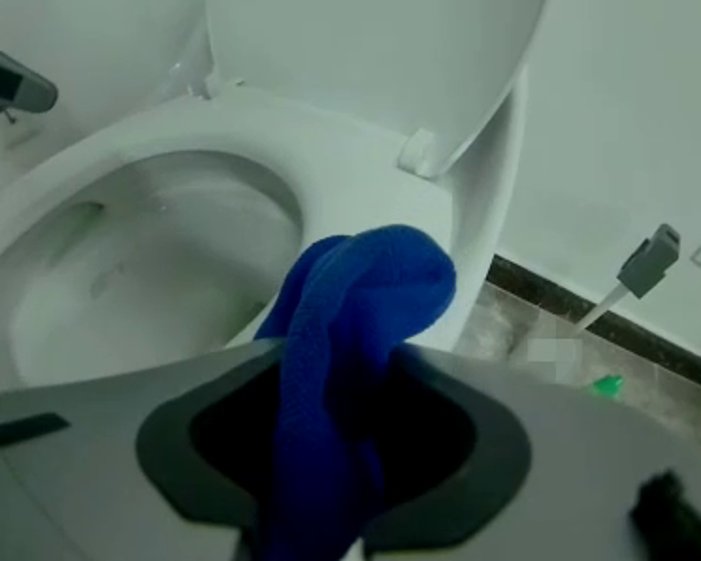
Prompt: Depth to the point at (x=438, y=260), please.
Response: 0.097 m

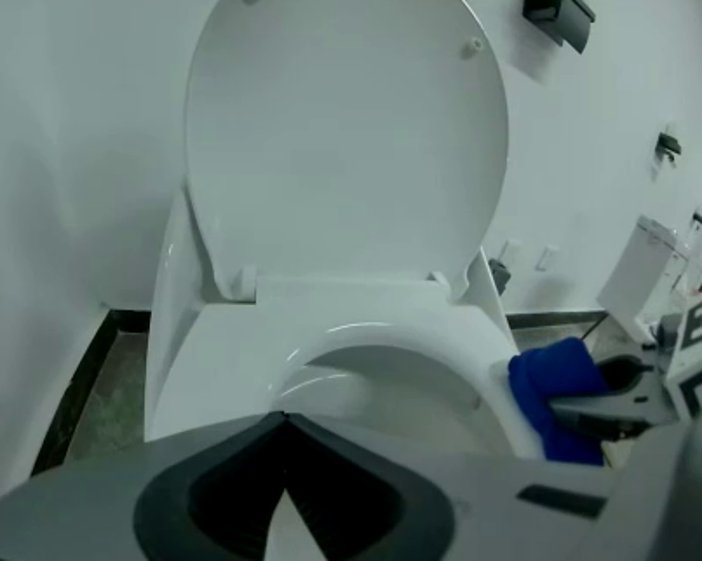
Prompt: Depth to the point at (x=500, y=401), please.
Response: 0.250 m

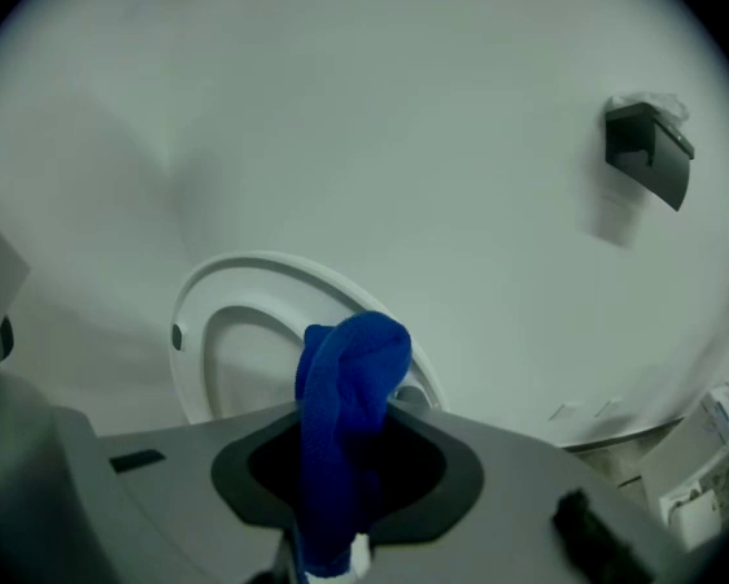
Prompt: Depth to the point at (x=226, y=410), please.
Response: 0.185 m

